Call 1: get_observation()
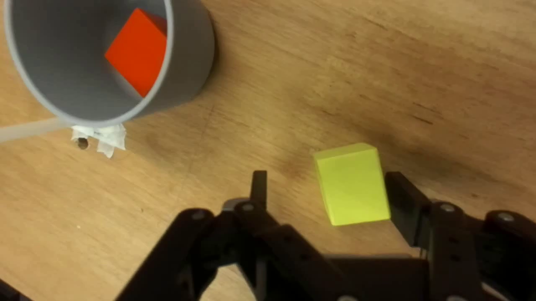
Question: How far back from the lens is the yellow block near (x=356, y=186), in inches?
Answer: 5.6 inches

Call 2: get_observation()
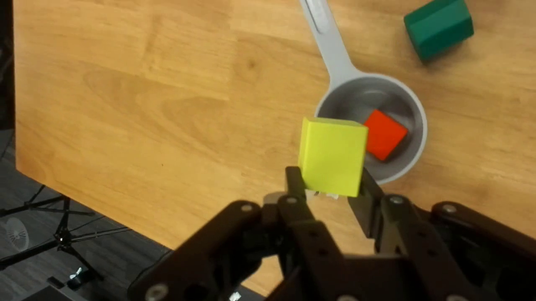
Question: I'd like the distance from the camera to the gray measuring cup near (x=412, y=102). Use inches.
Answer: 9.2 inches

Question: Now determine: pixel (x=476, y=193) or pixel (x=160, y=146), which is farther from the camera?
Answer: pixel (x=160, y=146)

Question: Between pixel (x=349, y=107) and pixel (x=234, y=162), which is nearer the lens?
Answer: pixel (x=349, y=107)

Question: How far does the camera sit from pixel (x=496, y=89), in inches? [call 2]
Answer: 9.9 inches

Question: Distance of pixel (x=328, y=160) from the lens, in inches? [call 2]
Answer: 5.9 inches

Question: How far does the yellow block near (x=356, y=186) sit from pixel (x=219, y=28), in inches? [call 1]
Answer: 4.6 inches

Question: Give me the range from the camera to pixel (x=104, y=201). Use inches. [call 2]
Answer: 18.4 inches

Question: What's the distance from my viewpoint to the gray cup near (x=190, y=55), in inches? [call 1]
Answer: 5.6 inches

